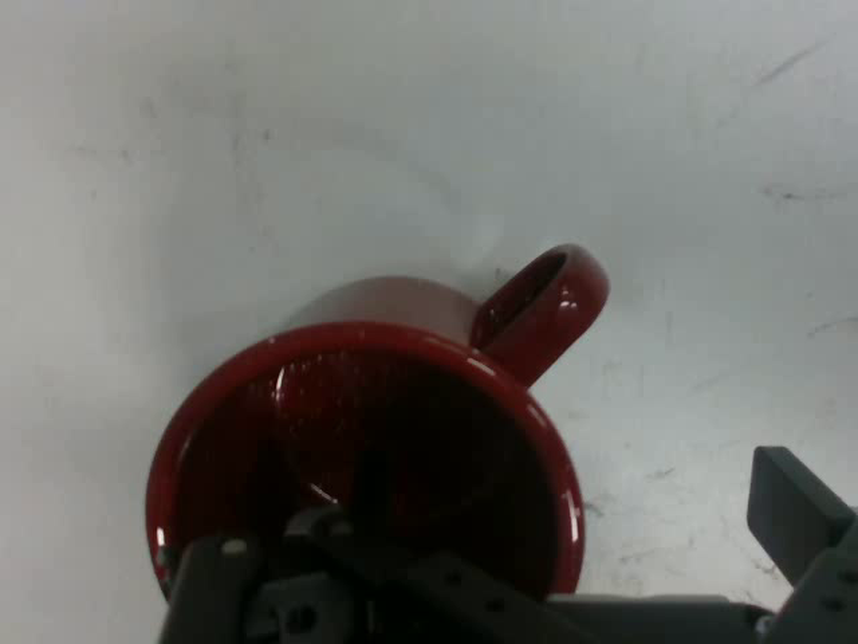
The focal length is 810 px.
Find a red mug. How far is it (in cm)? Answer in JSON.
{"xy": [416, 383], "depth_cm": 26.3}
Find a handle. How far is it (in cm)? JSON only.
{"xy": [543, 309], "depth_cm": 19.3}
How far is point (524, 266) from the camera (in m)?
0.25
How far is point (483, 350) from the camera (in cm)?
19.3
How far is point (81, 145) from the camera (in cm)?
25.3
